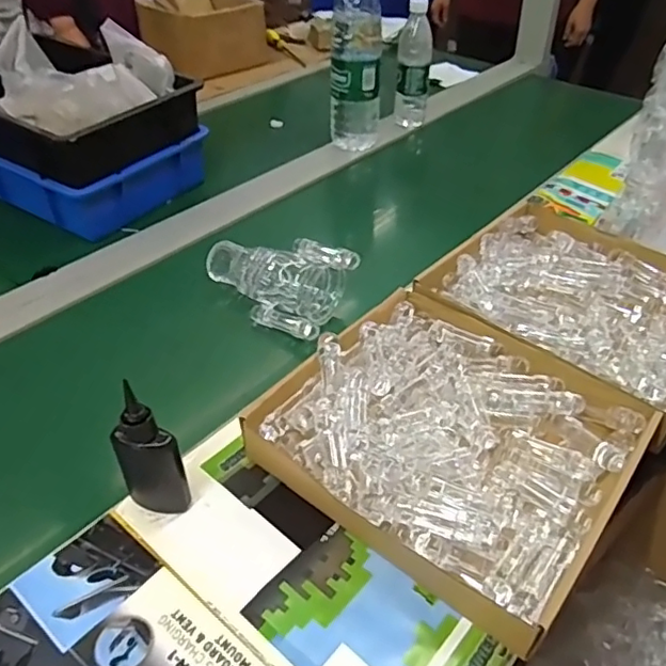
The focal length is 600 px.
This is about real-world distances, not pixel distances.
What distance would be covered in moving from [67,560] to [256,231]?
1.986ft

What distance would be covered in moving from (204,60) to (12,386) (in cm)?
95.8

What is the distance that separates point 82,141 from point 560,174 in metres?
0.79

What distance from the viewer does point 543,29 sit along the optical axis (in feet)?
4.89

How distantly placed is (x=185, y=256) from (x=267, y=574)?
51.4cm

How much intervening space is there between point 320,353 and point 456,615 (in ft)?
0.86

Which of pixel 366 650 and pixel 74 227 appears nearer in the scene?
pixel 366 650

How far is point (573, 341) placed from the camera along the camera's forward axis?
667mm

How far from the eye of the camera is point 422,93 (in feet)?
3.90

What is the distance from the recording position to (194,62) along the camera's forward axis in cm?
140.9

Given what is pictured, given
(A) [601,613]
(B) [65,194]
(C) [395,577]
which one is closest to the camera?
(C) [395,577]

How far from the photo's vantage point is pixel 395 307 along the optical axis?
681 millimetres

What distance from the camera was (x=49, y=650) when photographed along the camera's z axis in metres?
0.46

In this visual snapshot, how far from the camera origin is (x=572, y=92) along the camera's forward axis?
5.393 ft

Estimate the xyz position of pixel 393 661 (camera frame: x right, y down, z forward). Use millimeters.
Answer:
(45, 243, 447)

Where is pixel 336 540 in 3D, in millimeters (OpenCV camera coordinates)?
(4, 180, 524)

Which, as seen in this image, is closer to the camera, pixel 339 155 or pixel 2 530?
pixel 2 530

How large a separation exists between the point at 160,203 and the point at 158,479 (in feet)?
1.86

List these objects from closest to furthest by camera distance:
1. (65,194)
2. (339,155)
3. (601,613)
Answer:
1. (601,613)
2. (65,194)
3. (339,155)

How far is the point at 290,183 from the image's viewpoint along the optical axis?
3.416 feet

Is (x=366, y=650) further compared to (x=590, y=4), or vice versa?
(x=590, y=4)

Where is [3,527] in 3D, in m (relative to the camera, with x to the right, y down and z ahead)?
(-0.414, 0.245, 0.775)

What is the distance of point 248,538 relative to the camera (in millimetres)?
527
